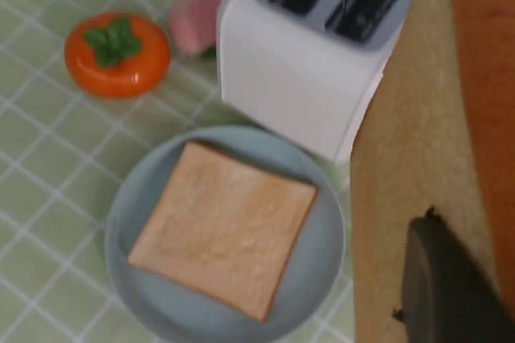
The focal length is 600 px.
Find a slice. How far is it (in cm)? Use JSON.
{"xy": [220, 232], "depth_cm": 45.9}
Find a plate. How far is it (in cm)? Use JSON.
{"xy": [187, 318], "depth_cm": 46.4}
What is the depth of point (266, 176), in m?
0.474
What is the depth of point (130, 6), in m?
0.594
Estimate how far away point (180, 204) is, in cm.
47.1
